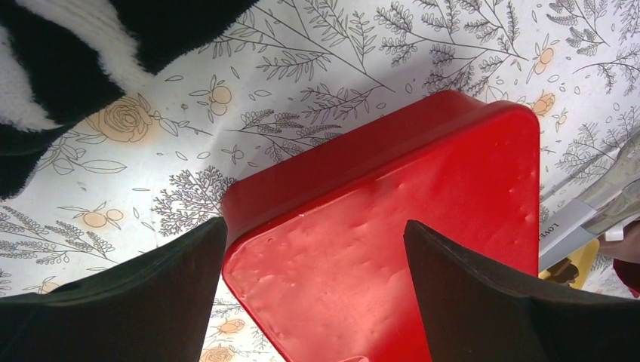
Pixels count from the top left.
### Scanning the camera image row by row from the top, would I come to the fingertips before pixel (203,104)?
no

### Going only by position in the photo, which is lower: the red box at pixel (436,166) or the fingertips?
the fingertips

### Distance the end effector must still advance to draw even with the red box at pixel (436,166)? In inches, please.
1.1 in

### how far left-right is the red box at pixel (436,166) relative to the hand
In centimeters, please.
5.9 cm to the right

